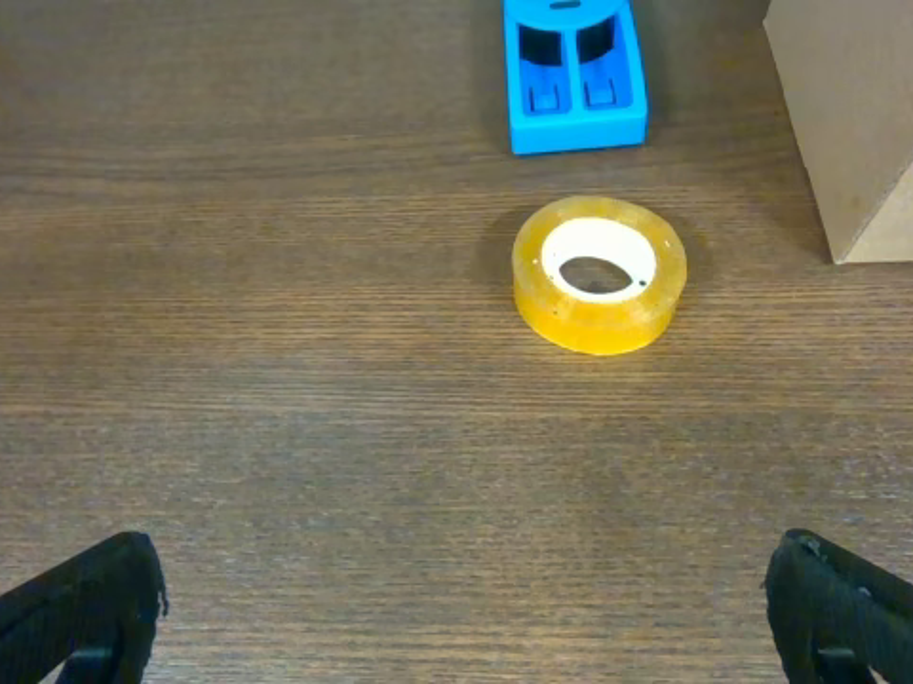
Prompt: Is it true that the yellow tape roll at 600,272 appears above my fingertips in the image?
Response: Yes

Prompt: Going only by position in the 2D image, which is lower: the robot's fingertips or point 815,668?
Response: Point 815,668

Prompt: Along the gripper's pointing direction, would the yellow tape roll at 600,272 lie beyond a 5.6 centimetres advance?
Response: Yes

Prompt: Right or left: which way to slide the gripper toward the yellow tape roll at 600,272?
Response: right

